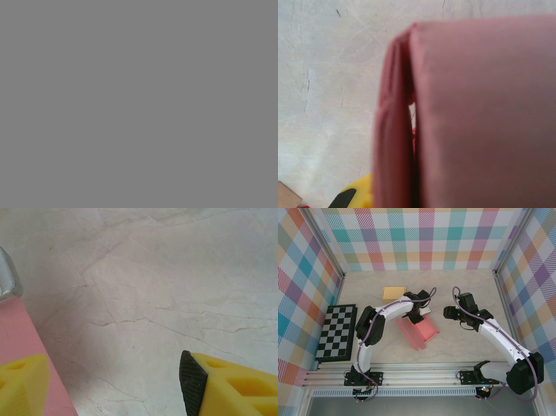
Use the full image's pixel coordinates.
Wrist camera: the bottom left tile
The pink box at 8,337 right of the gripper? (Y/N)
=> N.
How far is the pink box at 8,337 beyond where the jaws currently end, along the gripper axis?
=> 78 mm.
